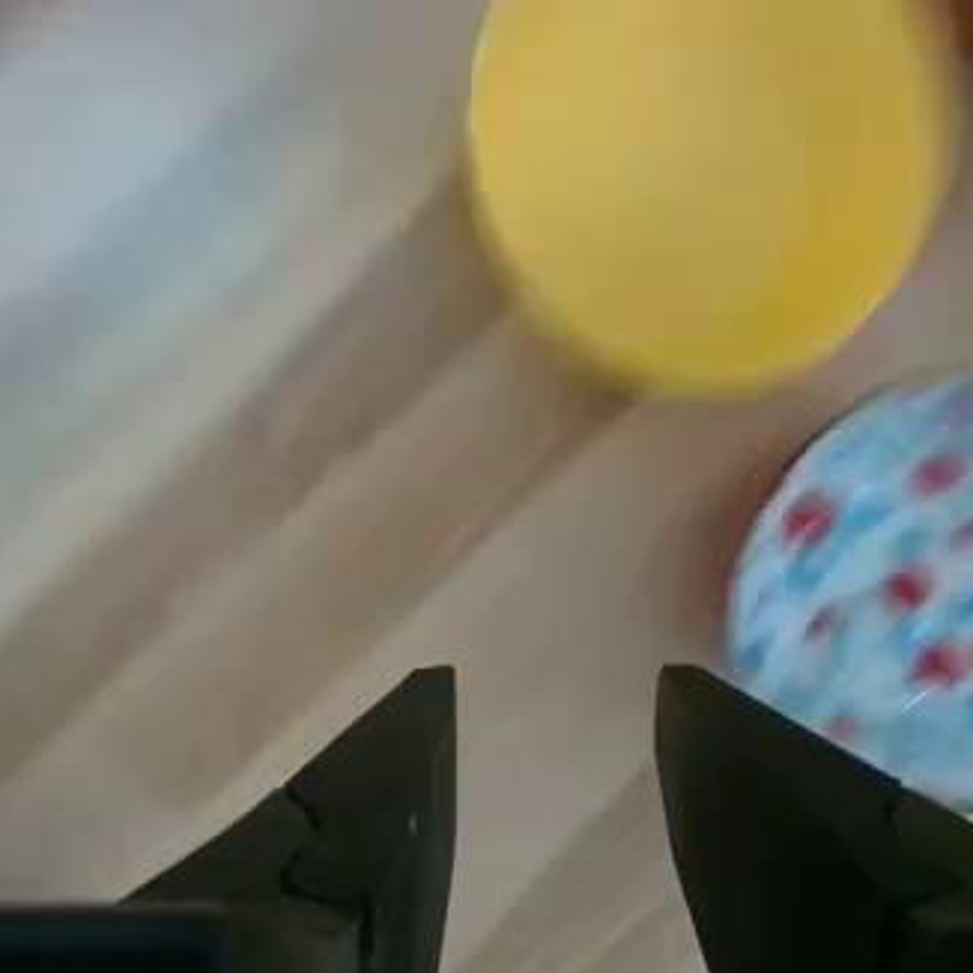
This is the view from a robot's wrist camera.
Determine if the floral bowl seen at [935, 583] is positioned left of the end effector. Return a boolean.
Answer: false
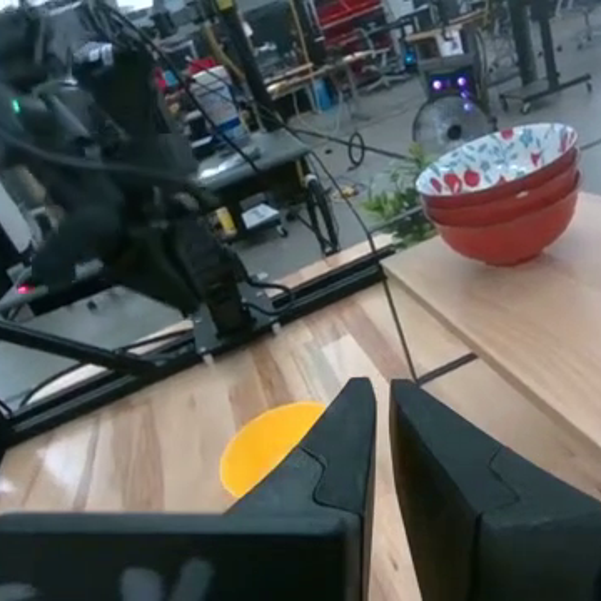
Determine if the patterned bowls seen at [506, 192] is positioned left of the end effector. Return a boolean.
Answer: false
